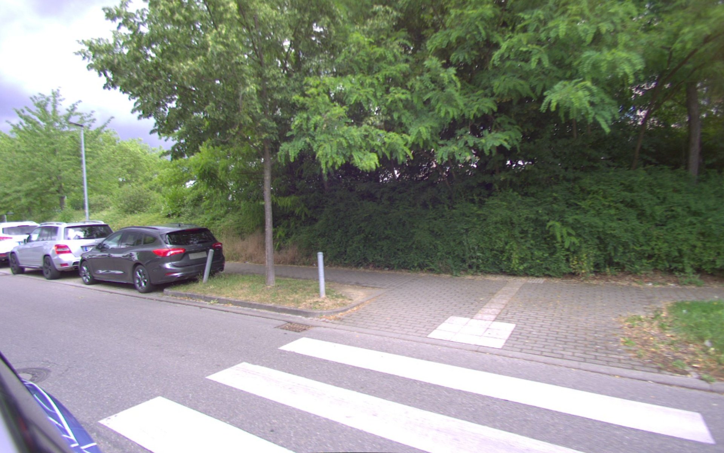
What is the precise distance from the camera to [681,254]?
6.85 m

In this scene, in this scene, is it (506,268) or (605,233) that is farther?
(506,268)

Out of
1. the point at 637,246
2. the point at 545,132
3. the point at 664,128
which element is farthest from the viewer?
the point at 664,128

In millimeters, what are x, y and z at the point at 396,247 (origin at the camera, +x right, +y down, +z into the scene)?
(1026, 562, 9614)

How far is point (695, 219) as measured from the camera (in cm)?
676

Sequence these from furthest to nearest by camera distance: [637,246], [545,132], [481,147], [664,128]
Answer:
1. [664,128]
2. [545,132]
3. [637,246]
4. [481,147]

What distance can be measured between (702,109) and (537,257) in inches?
202

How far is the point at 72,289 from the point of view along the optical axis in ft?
31.0

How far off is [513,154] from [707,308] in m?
5.10

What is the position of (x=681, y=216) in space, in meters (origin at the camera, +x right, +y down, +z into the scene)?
(5.99, -0.16, 6.92)

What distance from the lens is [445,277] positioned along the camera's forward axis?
816 cm

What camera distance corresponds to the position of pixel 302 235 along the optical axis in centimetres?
1103

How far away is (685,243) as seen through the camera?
6.77 meters

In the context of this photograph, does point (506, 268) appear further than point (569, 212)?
Yes

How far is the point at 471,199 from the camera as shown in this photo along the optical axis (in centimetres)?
958

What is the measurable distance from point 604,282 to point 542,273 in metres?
1.07

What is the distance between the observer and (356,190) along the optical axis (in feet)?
40.8

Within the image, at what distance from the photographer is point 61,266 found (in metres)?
10.7

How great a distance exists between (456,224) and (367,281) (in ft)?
8.00

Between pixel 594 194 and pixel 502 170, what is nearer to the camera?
pixel 594 194

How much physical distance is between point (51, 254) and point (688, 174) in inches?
616

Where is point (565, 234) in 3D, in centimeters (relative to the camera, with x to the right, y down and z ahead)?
(416, 18, 748)

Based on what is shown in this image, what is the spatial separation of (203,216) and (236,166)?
6.04 m
